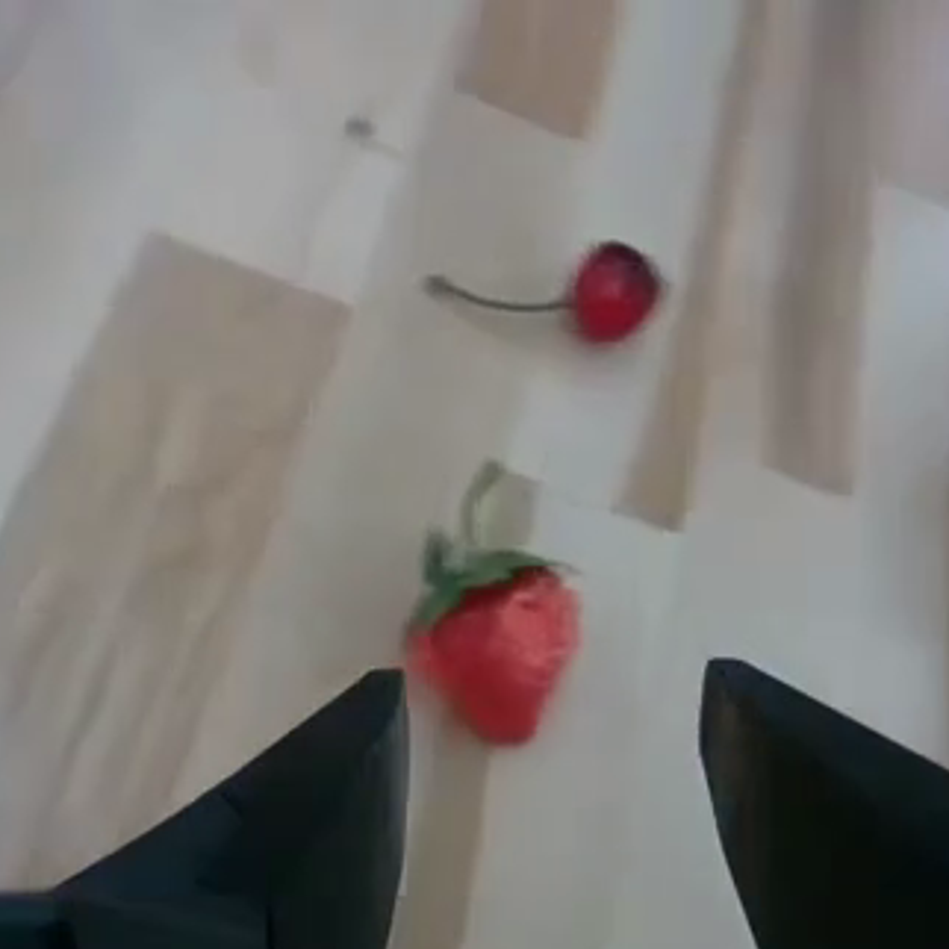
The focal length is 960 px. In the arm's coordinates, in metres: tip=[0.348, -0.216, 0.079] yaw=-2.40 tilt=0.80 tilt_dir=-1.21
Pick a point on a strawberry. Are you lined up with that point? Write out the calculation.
Strawberry: at (499, 641)
Going straight down, the gripper lands at: (367, 793)
Offset right in the picture ≈ 0.015 m
Offset up in the picture ≈ 0.023 m
Picture right, in the arm's axes = (cos(yaw), sin(yaw)) = (cos(-2.40), sin(-2.40)) = (-0.737, -0.675)
Picture up, in the arm's axes = (-sin(yaw), cos(yaw)) = (0.675, -0.737)
Move = offset right × picture right + offset up × picture up = 0.015 × (-0.737, -0.675) + 0.023 × (0.675, -0.737) = (0.004, -0.027) m
New position = tip + move = (0.348, -0.216) + (0.004, -0.027) = (0.352, -0.243) m
Length of the move = √(0.004² + (-0.027)²) = 0.027 m
Lined up (within 0.02 m)? 0.027 ≥ 0.02, so no
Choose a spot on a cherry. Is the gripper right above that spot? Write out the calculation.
Cherry: at (608, 293)
Going straight down, the gripper lands at: (367, 793)
Offset right in the picture ≈ 0.047 m
Offset up in the picture ≈ 0.109 m
Picture right, in the arm's axes = (cos(yaw), sin(yaw)) = (cos(-2.40), sin(-2.40)) = (-0.737, -0.675)
Picture up, in the arm's axes = (-sin(yaw), cos(yaw)) = (0.675, -0.737)
Move = offset right × picture right + offset up × picture up = 0.047 × (-0.737, -0.675) + 0.109 × (0.675, -0.737) = (0.039, -0.112) m
New position = tip + move = (0.348, -0.216) + (0.039, -0.112) = (0.387, -0.328) m
Length of the move = √(0.039² + (-0.112)²) = 0.119 m
Lined up (within 0.02 m)? 0.119 ≥ 0.02, so no
